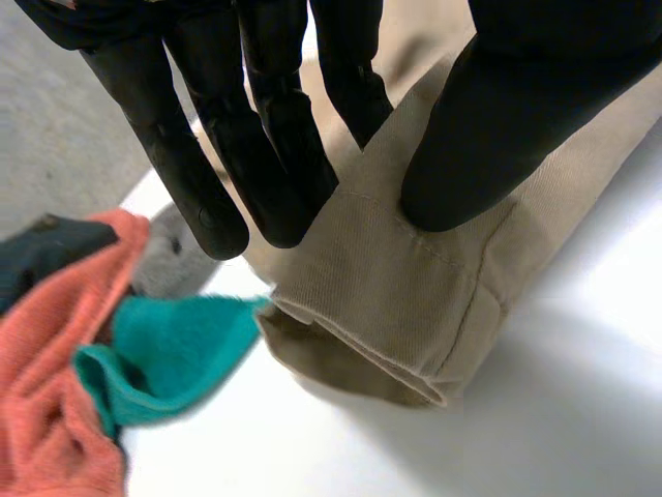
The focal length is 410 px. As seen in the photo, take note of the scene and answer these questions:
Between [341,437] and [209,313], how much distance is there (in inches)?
4.79

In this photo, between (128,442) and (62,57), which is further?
(62,57)

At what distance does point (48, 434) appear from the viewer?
24.5 cm

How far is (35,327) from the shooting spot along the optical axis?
0.895 ft

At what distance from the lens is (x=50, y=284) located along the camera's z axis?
0.289 metres

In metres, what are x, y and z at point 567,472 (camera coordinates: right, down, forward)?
(0.074, 0.069, 0.126)

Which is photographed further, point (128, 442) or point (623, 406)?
point (128, 442)

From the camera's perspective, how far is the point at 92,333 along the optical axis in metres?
0.284

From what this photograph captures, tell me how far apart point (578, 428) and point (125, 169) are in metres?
0.713

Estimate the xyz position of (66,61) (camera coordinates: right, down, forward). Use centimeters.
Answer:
(-38.9, -27.9, 59.0)

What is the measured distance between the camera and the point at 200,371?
23.9 cm

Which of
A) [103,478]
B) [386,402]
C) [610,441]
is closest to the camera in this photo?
[610,441]

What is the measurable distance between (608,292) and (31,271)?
0.357 meters

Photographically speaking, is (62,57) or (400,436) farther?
(62,57)

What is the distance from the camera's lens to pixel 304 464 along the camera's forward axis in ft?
0.565

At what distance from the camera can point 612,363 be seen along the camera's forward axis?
5.33 inches

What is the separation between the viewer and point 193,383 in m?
0.236

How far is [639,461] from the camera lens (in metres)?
0.119

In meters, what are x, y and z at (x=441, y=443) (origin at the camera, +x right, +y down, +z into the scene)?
(0.040, 0.070, 0.148)

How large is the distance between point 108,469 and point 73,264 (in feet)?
0.513

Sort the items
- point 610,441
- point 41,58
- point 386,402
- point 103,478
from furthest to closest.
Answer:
point 41,58
point 103,478
point 386,402
point 610,441

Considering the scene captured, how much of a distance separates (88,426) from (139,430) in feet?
0.103
